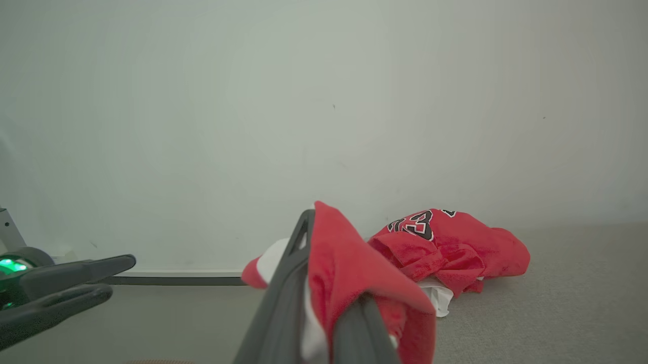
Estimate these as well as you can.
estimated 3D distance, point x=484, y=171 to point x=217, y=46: 30 in.
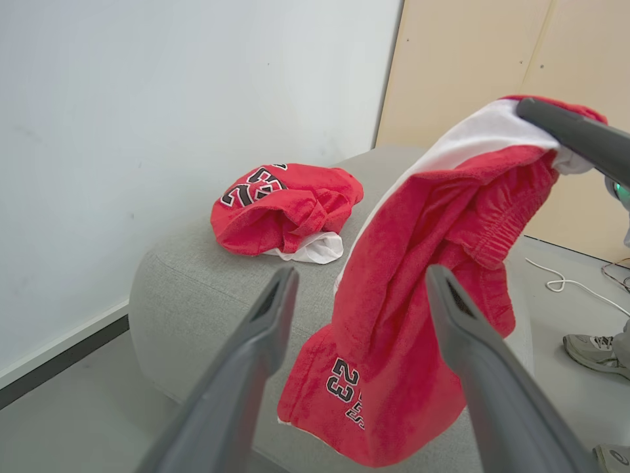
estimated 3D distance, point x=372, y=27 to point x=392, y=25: 9 in.
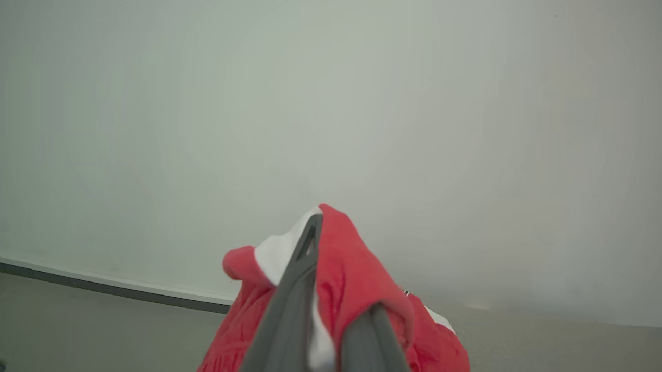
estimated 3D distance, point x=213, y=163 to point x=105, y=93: 12 in.
